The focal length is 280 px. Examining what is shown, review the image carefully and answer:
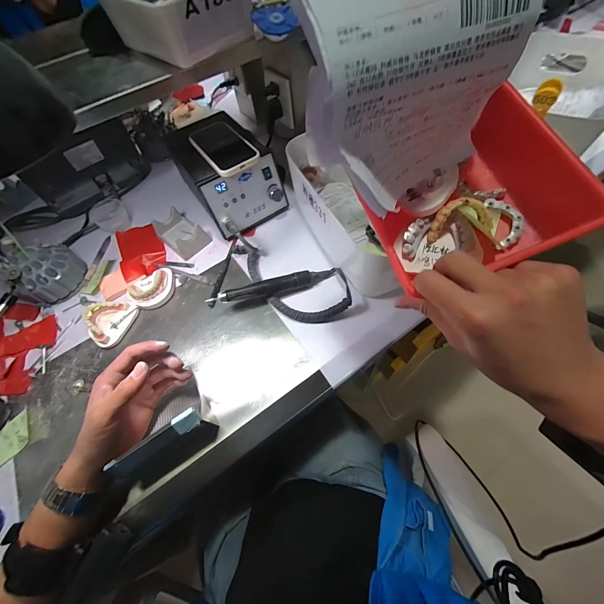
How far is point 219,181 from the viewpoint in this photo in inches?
18.22

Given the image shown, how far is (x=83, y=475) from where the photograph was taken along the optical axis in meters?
0.284

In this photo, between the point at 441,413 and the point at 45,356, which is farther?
the point at 441,413

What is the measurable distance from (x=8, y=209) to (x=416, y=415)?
1464 millimetres

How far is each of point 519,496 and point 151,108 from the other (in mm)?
1771

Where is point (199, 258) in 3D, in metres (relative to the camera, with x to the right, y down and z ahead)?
(-0.190, -0.081, 0.518)

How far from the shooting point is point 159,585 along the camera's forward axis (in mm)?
476

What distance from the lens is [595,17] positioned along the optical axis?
2.922 feet

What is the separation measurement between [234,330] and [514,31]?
1.378 feet

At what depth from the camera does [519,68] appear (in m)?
0.648

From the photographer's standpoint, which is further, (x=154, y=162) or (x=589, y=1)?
(x=589, y=1)

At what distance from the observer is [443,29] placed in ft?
0.554

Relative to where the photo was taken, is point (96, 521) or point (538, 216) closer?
point (538, 216)

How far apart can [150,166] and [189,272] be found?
0.348m

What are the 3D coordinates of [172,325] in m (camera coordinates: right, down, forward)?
(-0.211, 0.038, 0.455)

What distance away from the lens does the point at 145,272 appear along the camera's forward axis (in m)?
0.507

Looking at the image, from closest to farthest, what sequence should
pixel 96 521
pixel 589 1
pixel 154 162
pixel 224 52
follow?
1. pixel 96 521
2. pixel 224 52
3. pixel 154 162
4. pixel 589 1

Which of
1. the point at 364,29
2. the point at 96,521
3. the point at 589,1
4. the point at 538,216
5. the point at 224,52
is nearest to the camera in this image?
the point at 364,29

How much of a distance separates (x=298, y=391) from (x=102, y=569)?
274mm

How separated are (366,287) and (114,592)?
601mm

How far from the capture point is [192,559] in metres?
0.527

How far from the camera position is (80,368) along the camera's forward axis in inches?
17.18

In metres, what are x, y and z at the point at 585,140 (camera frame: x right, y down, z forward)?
(0.487, -0.278, 0.479)
